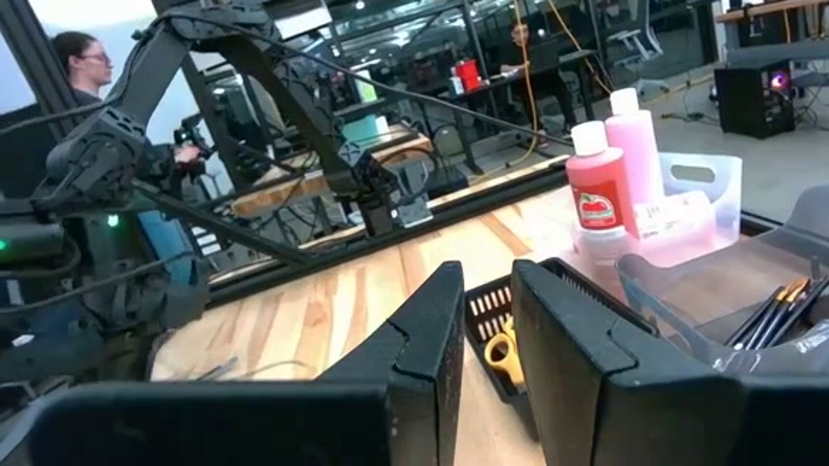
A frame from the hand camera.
Project the fingertip-to-black basket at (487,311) vector onto the approach axis: how long is it? -> 26.6 centimeters
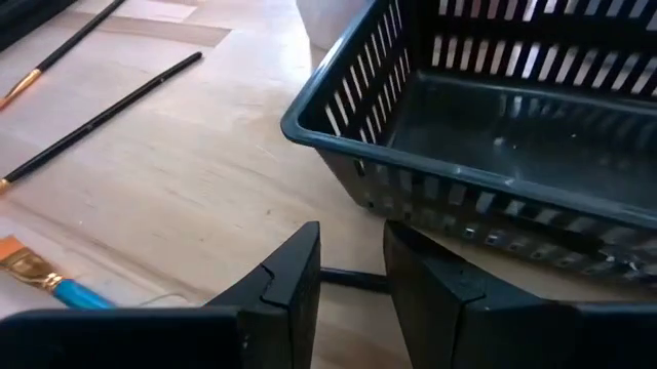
Project the fingertip-to-thin black paintbrush at (35,163) vector onto the approach axis: how long is it? -> 9.1 centimeters
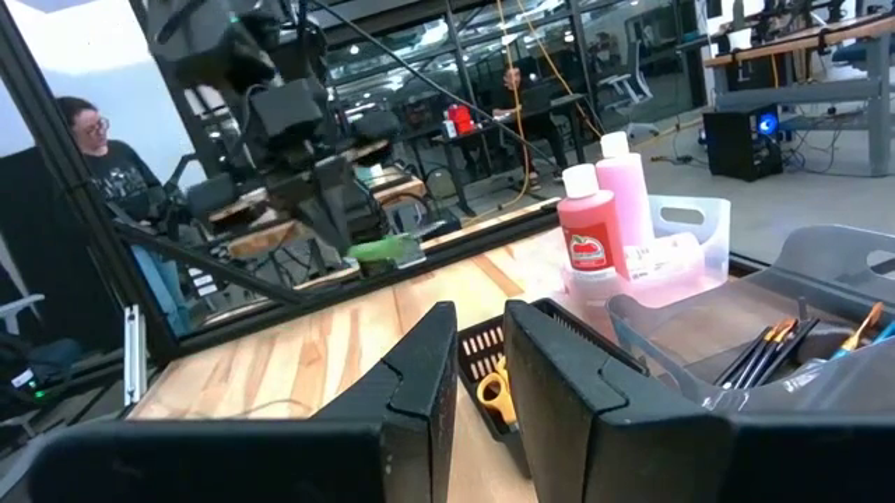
Project the fingertip-to-black basket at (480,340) vector onto the approach axis: how long is it? -> 27.1 centimeters
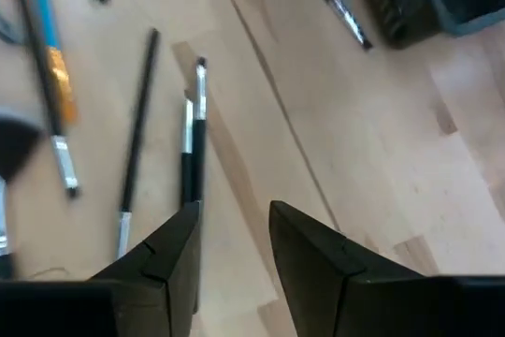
Project the fingertip-to-thin black paintbrush at (154,36) vector onto the approach axis: how long is it? -> 9.6 centimeters
